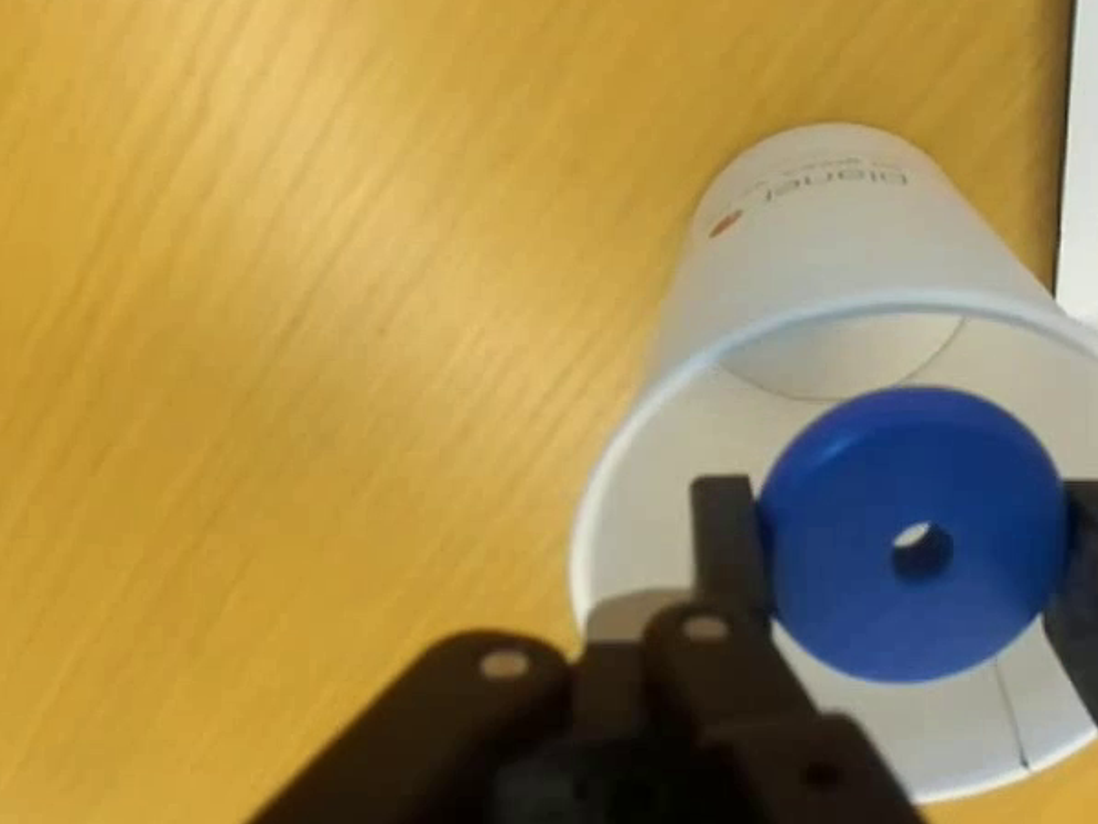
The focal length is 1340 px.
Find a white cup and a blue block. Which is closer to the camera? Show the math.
White cup: at (815, 227), depth ≈ 19.9 cm
Blue block: at (910, 464), depth ≈ 15.7 cm
Comparison: 15.7 < 19.9
Answer: blue block
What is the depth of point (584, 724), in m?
0.119
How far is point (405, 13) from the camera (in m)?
0.260
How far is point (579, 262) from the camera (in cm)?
28.5
